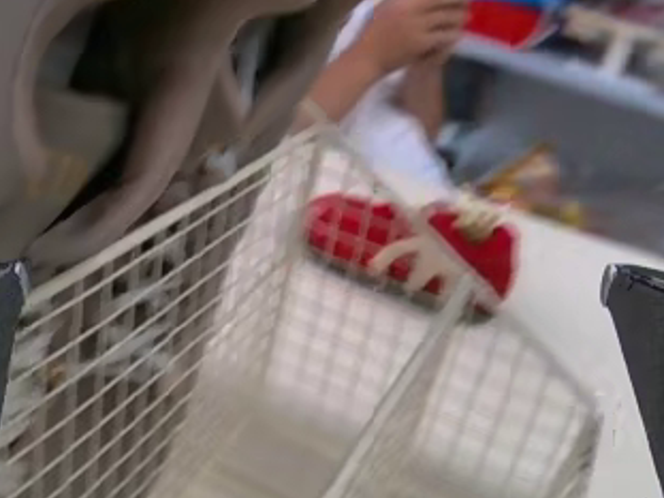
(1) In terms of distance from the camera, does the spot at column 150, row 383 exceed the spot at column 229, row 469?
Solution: No.
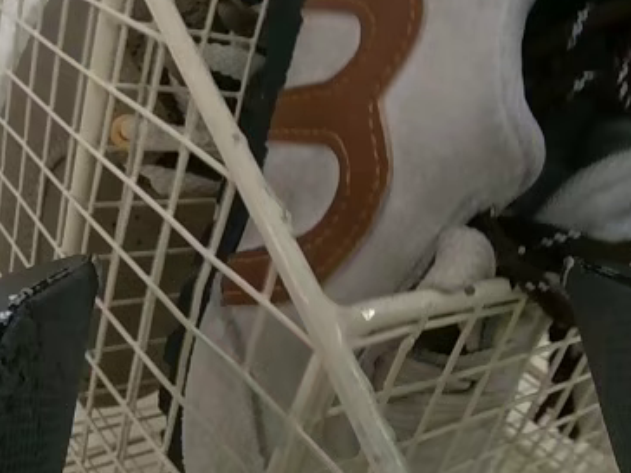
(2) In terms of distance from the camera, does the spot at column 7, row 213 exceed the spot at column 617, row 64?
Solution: Yes.
